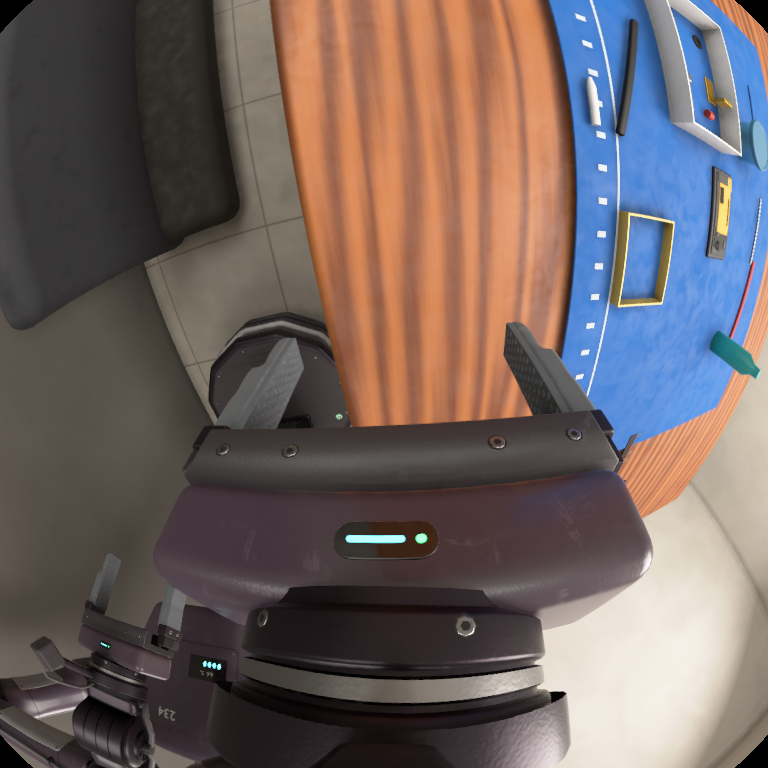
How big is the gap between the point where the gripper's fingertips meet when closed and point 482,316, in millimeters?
235

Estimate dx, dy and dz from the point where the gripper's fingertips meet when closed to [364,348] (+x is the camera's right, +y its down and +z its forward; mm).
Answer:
(-32, -22, 208)

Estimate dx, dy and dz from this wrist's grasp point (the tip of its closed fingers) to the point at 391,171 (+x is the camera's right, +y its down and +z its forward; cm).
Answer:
(-0.1, -19.0, 9.9)

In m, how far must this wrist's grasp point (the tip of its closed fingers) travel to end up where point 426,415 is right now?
0.289

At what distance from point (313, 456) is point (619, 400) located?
59.1 centimetres

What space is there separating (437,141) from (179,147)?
81.8 centimetres

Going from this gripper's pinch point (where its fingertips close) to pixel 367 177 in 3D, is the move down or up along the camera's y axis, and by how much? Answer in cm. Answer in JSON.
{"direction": "up", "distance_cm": 18.3}

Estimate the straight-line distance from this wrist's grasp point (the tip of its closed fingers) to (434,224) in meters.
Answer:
0.203

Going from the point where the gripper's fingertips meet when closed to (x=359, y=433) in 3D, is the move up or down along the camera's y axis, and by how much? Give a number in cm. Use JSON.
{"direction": "down", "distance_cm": 3.3}

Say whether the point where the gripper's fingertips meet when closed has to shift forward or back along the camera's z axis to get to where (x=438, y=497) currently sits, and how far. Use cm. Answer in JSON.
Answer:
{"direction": "back", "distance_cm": 10.3}

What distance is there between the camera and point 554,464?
0.061 meters

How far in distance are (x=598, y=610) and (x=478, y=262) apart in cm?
216.0

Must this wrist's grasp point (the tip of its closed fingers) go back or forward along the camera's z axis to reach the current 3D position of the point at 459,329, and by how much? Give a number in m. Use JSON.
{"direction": "forward", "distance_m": 0.206}

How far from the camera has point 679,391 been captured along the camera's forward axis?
1.569 feet

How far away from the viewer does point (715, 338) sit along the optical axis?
1.304 ft

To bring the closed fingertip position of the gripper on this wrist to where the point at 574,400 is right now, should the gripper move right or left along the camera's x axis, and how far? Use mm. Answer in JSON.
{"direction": "right", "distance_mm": 57}

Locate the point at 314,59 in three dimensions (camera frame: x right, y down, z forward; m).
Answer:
(-0.067, -0.315, 0.181)

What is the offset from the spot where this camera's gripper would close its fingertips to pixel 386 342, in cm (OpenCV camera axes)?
(-0.6, -2.9, 20.7)

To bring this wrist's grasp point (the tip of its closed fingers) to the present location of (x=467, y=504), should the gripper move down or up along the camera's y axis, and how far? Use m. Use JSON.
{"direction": "down", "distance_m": 0.044}

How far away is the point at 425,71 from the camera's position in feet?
0.650
